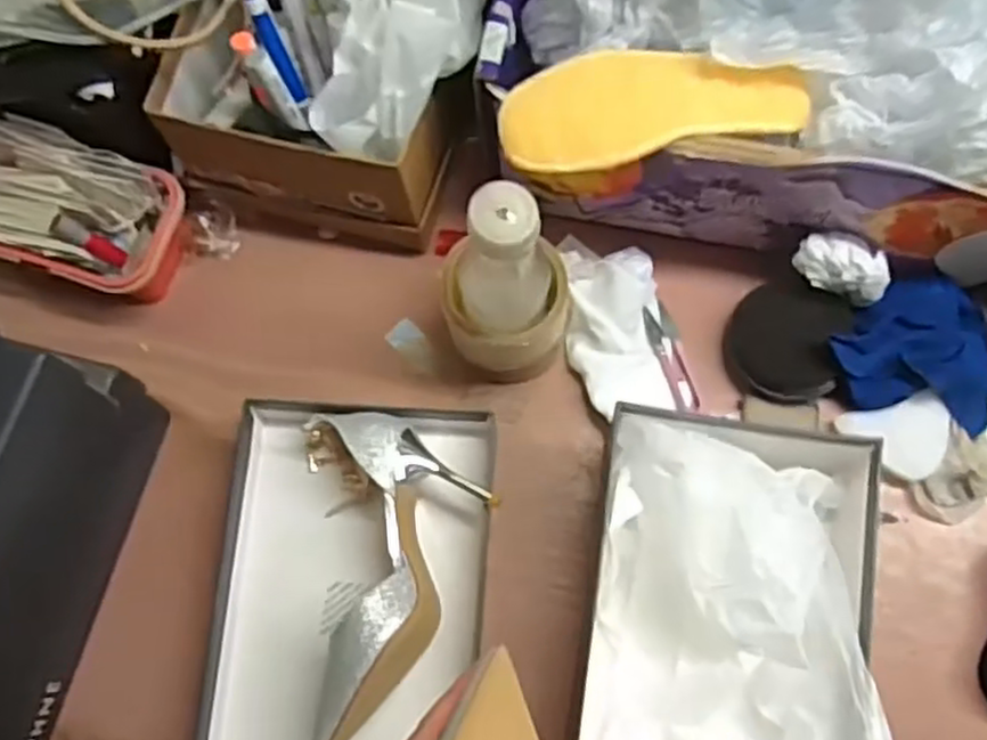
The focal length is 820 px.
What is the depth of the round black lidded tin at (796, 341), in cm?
62.4
